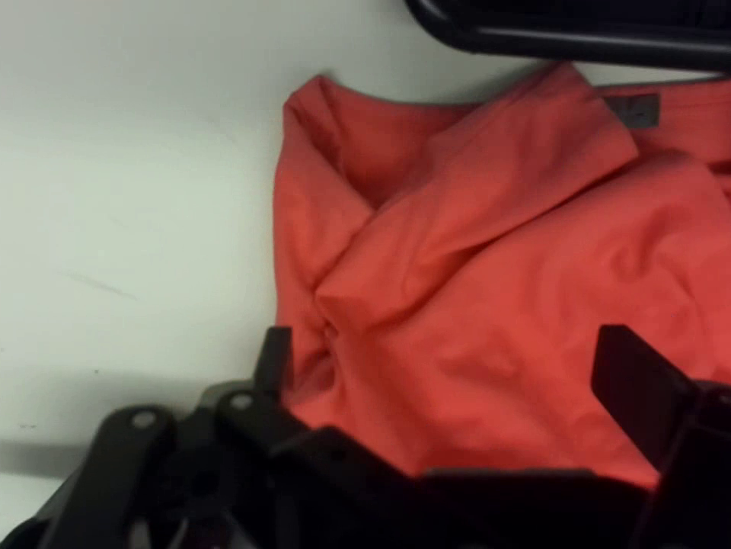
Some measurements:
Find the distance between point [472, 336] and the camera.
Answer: Point [472, 336] sits 25.8 cm from the camera.
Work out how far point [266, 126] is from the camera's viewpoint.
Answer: In camera coordinates, point [266, 126] has a depth of 25.5 cm.
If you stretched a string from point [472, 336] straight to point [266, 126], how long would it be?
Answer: The distance of point [472, 336] from point [266, 126] is about 13.5 cm.
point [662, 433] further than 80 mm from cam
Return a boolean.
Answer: True
